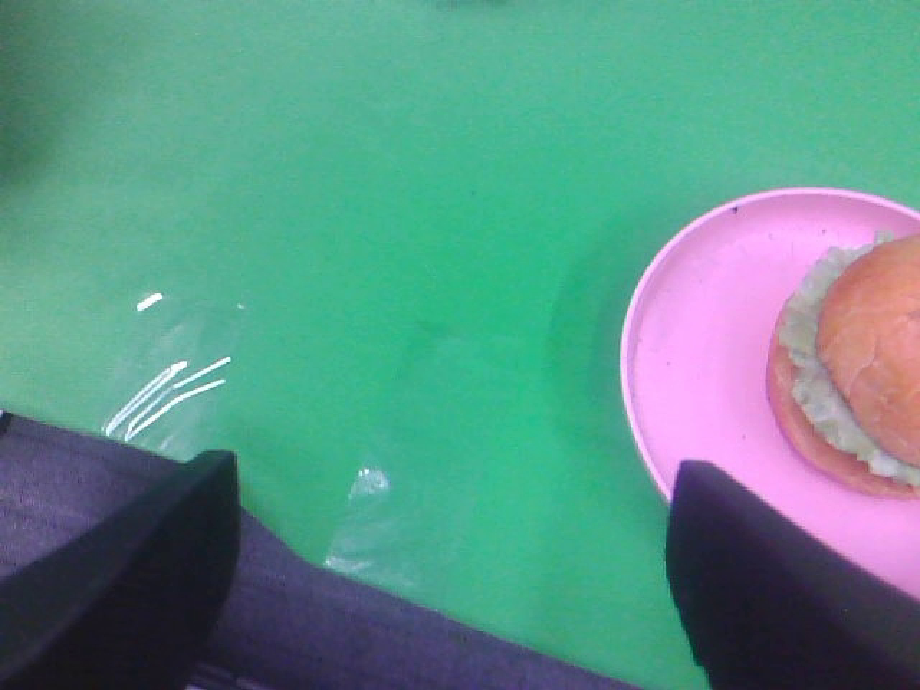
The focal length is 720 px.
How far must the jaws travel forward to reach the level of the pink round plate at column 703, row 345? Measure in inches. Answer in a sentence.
For the fingertips to be even with the pink round plate at column 703, row 345, the arm must advance 9 inches.
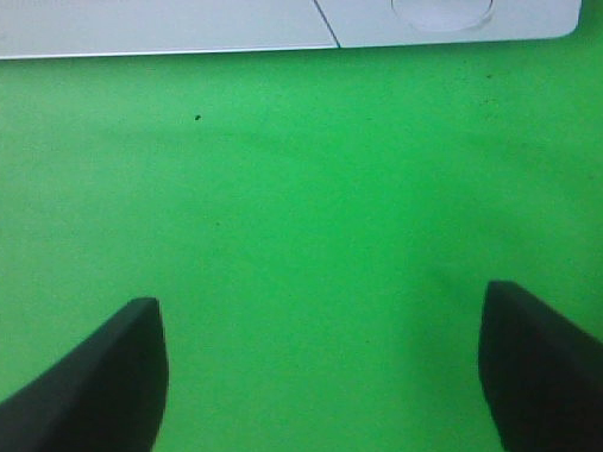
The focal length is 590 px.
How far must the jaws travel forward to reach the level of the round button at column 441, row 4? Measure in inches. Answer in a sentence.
For the fingertips to be even with the round button at column 441, row 4, the arm must advance 4 inches.
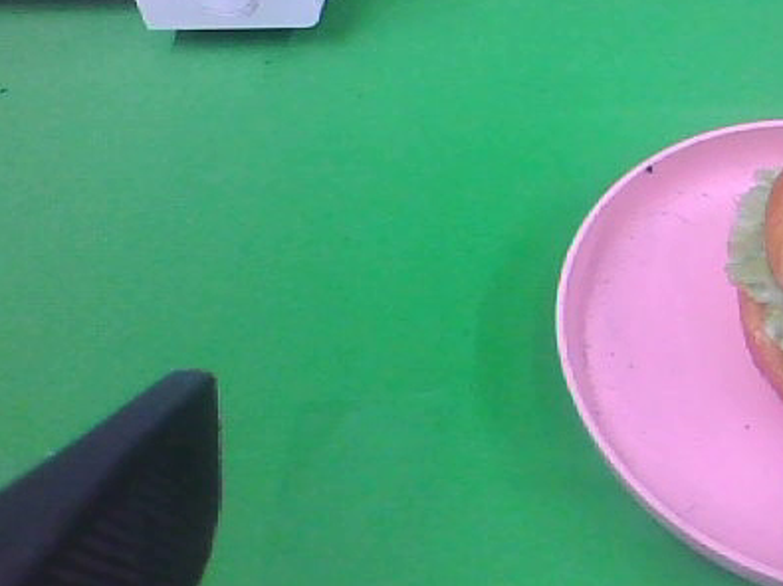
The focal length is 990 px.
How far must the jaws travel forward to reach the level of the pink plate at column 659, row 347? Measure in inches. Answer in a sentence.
For the fingertips to be even with the pink plate at column 659, row 347, the arm must advance 9 inches.
